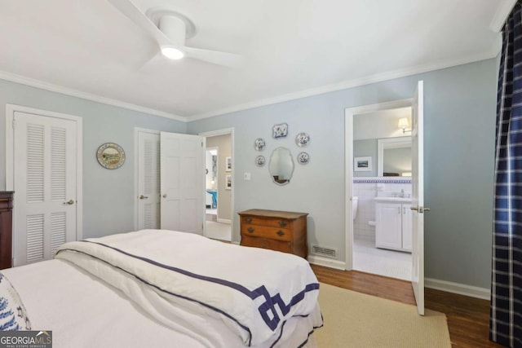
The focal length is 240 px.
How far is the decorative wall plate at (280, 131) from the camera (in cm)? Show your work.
Edge pixels: (272, 130), (288, 130)
Real span: about 24.4 cm
Span in pixels = 288 - 272 = 16 px
Depth = focal length * real span / span in pixels = 240 * 24.4 / 16 = 366.0 cm
